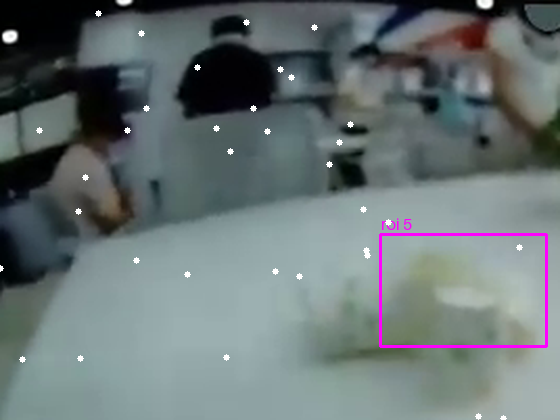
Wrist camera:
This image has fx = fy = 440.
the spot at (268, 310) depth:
0.53 m.
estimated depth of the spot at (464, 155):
3.04 m.
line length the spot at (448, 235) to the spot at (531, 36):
1.14 m.
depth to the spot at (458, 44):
5.37 m.
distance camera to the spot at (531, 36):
1.40 m.
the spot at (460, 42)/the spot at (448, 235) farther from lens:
The spot at (460, 42).
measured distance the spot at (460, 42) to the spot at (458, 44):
0.05 m.
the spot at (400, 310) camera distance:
0.37 m.
